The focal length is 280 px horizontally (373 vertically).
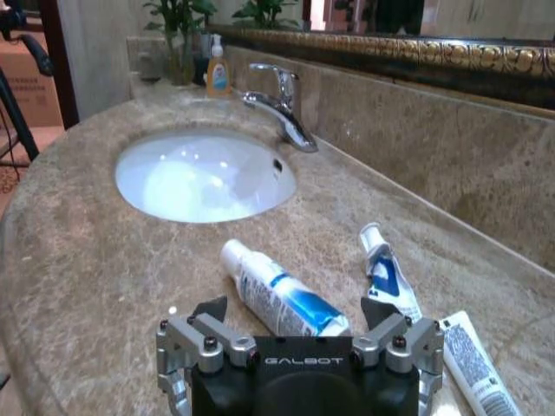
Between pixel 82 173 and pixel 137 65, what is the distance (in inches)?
43.07

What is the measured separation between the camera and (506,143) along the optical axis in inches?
13.61

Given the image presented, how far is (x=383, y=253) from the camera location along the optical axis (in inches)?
11.67

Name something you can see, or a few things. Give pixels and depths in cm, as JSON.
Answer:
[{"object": "wrapper", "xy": [473, 360], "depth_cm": 20.9}]

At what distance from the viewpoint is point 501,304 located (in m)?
0.282

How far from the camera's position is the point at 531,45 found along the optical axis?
31.3cm

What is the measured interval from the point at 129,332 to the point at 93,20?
1501 millimetres

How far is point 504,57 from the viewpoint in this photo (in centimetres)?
33.3

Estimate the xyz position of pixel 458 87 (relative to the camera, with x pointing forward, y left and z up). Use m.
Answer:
(0.392, -0.250, 0.134)

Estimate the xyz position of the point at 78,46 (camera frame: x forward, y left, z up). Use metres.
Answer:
(1.300, 0.938, 0.588)

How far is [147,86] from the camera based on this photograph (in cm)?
114.1

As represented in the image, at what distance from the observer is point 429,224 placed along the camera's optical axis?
396 mm

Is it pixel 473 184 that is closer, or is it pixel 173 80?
pixel 473 184

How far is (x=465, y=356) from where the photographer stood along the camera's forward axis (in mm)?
214

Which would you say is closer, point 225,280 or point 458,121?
point 225,280

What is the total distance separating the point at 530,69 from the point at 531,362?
24.0cm

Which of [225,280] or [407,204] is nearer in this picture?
[225,280]

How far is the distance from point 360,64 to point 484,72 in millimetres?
232
